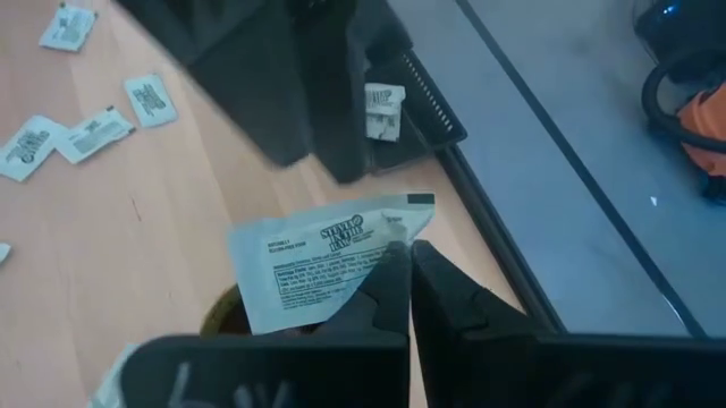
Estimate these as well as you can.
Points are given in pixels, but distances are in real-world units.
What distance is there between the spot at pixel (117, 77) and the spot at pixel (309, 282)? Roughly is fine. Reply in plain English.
That's roughly 38 cm.
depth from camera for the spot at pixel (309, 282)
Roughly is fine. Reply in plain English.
It's roughly 12 cm from the lens.
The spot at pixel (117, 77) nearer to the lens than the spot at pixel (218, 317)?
nope
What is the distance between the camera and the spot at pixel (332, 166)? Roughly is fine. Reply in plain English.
12 cm, roughly.
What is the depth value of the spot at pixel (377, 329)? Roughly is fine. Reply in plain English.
About 6 cm.
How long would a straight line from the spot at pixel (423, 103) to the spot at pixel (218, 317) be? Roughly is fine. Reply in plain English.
~32 cm
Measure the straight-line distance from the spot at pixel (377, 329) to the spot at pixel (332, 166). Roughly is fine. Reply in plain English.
roughly 7 cm
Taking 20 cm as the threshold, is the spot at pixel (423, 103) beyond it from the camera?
yep
